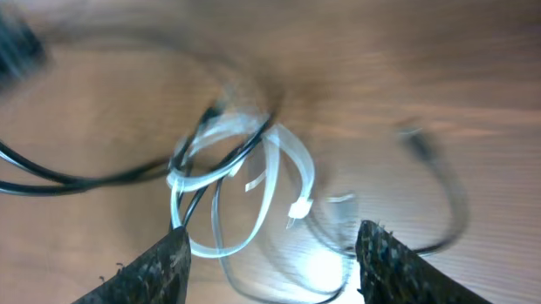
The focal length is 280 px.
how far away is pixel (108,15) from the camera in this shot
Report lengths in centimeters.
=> 47.3 cm
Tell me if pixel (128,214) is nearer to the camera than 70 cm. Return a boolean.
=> True
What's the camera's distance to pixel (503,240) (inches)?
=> 9.5 in
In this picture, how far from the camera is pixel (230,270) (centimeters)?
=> 35.3 cm
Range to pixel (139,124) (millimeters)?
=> 430 mm
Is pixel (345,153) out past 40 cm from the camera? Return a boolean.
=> False
